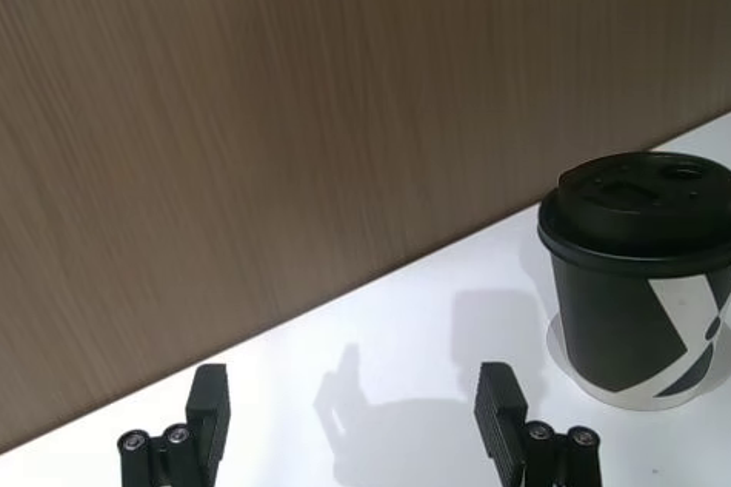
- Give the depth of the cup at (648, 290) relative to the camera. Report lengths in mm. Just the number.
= 238
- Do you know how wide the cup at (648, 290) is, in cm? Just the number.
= 8.1
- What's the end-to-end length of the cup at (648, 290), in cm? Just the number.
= 11.8
